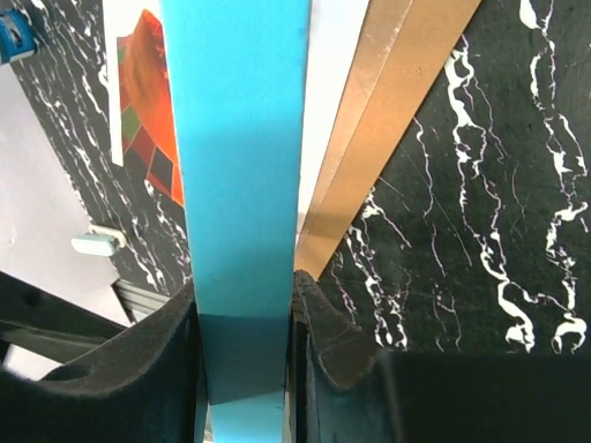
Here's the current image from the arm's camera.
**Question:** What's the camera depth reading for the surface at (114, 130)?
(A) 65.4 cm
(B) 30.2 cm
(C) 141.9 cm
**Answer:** (A)

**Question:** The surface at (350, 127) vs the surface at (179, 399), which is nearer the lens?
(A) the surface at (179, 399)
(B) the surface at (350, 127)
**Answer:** (A)

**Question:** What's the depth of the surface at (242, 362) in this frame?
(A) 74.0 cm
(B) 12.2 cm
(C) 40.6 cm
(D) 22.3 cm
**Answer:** (B)

